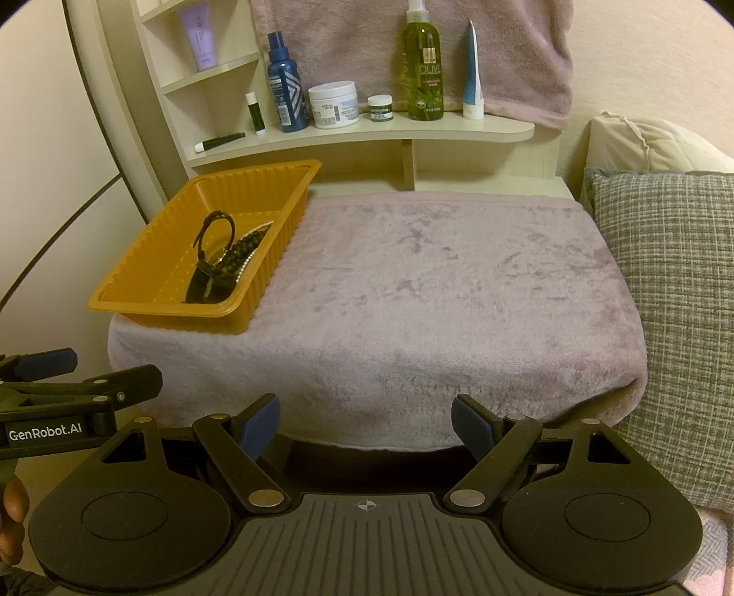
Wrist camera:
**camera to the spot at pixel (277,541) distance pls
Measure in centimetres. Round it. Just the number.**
4

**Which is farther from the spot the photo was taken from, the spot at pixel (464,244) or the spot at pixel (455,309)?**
spot at pixel (464,244)

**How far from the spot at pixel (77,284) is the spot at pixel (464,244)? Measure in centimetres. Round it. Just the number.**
63

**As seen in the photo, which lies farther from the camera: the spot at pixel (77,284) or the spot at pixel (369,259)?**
spot at pixel (77,284)

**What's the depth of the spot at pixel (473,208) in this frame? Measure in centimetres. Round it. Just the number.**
40

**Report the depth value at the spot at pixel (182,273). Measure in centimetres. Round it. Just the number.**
40

